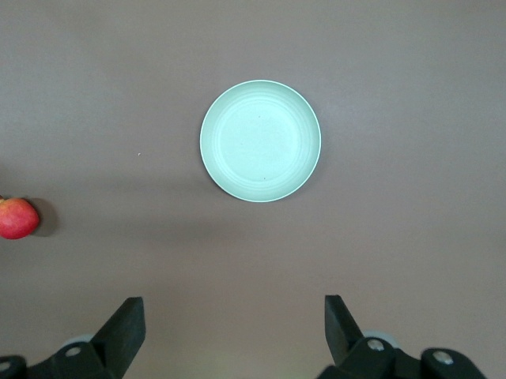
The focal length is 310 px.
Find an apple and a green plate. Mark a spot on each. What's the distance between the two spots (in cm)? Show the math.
Apple: at (20, 220), depth ~ 56.6 cm
Green plate: at (261, 137), depth ~ 58.7 cm
Offset in the image plane ~ 47.8 cm
Depth offset = 58.7 - 56.6 = 2.1 cm
Distance = sqrt(offset in the image plane**2 + depth offset**2) = sqrt(47.8**2 + 2.1**2) = 47.8 cm
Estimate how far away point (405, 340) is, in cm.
65.4
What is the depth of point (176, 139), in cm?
59.3
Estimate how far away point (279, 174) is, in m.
0.595
